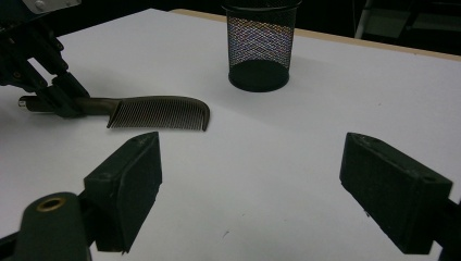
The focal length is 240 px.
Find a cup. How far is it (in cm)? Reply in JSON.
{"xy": [261, 20], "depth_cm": 24.1}
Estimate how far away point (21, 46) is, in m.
0.233
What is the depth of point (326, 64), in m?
0.348
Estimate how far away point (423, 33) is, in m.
0.967
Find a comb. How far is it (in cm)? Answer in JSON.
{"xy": [149, 111], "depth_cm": 26.8}
